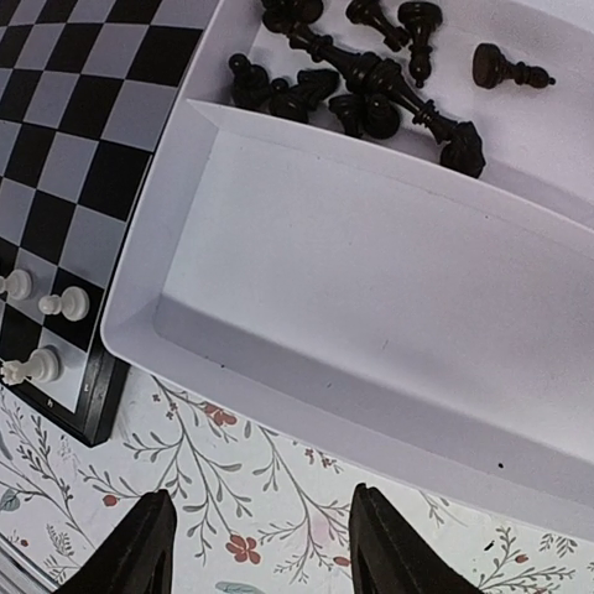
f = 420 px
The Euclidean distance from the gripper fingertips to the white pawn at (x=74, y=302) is 127 mm.
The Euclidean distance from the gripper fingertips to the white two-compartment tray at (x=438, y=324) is 101 mm.
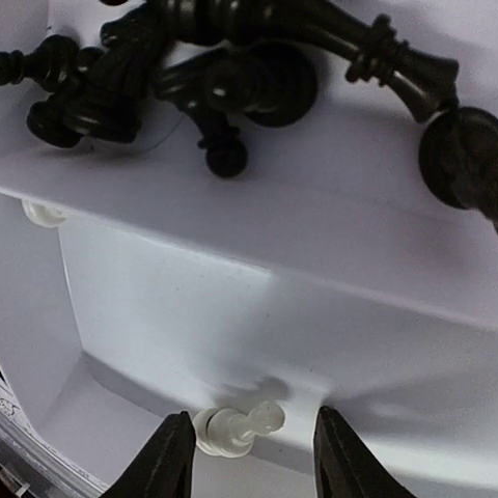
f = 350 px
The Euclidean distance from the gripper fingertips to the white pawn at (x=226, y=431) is 8 mm.
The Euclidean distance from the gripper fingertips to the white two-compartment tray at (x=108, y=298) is 59 mm.
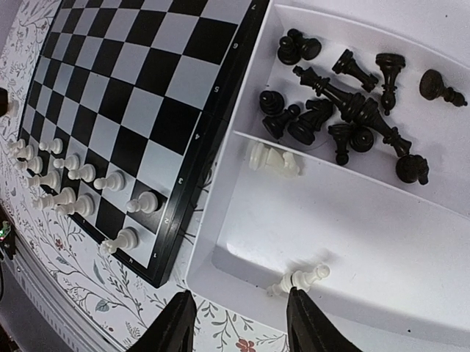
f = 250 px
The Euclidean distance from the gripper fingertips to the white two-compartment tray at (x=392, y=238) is 109 mm.
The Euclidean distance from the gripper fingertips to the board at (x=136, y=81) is 166 mm.
